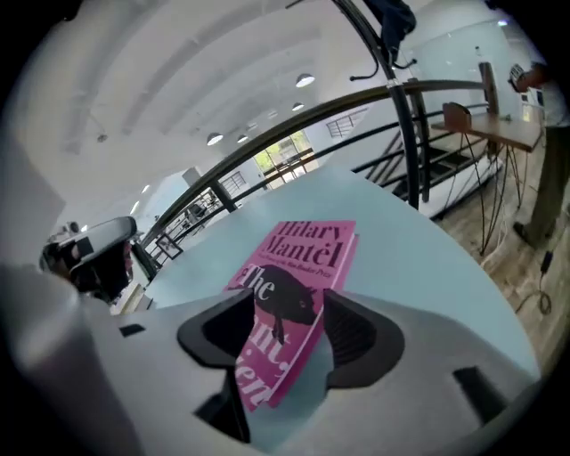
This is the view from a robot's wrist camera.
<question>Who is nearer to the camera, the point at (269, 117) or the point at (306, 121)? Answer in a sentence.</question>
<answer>The point at (306, 121) is in front.</answer>
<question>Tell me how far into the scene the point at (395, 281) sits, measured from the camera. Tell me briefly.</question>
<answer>Maybe 11.9 centimeters.</answer>
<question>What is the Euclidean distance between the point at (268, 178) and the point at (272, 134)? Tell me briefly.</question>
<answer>About 24.7 centimeters apart.</answer>
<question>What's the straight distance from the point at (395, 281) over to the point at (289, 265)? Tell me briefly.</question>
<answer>Roughly 13.2 centimeters in a straight line.</answer>
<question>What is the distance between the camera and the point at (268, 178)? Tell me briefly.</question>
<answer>77.2 centimeters or so.</answer>
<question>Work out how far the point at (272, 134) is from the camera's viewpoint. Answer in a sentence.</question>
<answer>I'd say 61.4 centimeters.</answer>
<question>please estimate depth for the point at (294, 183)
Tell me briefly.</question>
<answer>About 58.2 centimeters from the camera.</answer>
